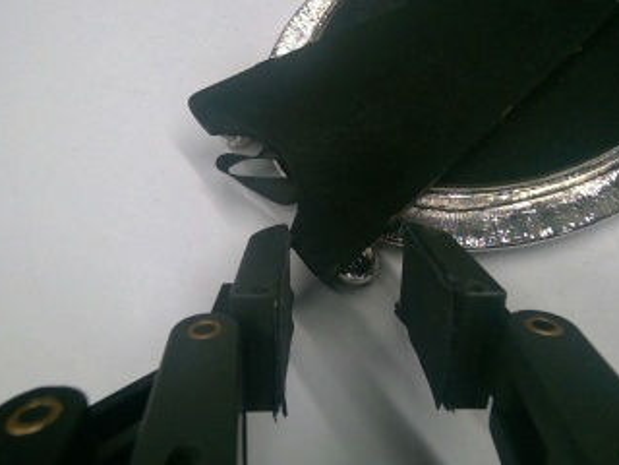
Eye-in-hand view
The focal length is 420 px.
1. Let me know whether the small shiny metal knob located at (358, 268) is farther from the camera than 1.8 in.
Yes.
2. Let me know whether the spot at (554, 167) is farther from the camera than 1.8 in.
Yes.
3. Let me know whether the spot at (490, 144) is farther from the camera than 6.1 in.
No.
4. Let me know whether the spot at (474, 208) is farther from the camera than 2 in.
Yes.
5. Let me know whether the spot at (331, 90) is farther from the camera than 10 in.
No.
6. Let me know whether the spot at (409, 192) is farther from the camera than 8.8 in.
No.
